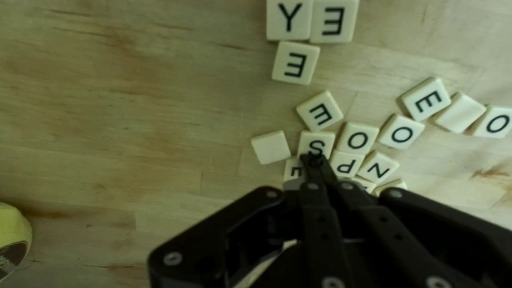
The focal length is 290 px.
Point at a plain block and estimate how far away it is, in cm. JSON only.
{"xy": [271, 147], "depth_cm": 16.6}
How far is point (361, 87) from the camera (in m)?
0.147
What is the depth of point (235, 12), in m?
0.124
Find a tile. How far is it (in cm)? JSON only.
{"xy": [401, 131], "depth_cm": 15.8}
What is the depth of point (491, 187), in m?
0.193
